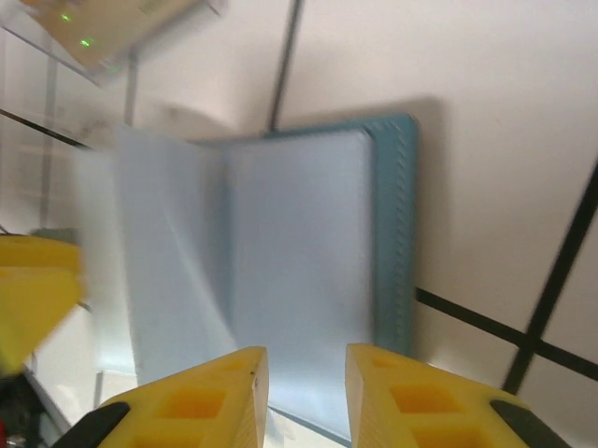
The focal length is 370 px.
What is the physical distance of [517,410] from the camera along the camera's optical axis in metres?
0.060

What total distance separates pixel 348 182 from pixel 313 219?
0.64 inches

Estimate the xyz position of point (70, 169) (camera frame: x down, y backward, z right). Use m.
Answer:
(-0.038, -0.238, -0.148)

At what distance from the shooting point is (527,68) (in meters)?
0.090

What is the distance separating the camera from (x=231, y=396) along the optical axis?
0.067 m

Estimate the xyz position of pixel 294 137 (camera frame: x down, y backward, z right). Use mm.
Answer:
(-29, -119, -1)

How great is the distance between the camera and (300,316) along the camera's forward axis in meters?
0.120

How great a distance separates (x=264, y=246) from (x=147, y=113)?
0.107 metres

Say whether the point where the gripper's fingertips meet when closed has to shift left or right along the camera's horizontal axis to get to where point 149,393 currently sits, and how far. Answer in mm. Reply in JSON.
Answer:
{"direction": "left", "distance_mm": 29}

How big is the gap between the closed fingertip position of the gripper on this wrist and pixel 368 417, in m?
0.029

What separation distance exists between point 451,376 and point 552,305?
0.126 feet

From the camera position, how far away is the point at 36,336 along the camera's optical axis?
0.444 ft

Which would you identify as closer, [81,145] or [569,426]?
[569,426]

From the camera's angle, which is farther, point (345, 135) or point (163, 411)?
point (345, 135)

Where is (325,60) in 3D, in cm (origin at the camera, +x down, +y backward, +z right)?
(-5.6, -12.2, 0.9)

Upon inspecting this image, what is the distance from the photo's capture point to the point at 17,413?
31.1 cm

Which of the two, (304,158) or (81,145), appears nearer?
(304,158)

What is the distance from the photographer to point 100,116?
0.211 metres

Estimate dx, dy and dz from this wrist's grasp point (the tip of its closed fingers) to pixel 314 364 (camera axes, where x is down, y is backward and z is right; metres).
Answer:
(0.010, -0.026, 0.003)

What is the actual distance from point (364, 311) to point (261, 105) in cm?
8.5

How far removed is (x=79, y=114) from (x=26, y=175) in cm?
9.9

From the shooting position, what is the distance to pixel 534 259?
9.1 centimetres

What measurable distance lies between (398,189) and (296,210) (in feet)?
0.111

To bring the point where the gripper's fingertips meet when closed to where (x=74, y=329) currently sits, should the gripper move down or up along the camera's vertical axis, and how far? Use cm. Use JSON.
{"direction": "down", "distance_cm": 3.5}

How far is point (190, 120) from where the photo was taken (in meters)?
0.165

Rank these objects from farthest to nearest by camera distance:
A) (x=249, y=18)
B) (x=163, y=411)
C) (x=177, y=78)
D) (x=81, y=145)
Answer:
(x=81, y=145) > (x=177, y=78) > (x=249, y=18) > (x=163, y=411)

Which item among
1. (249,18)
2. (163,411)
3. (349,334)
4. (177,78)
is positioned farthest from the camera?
(177,78)
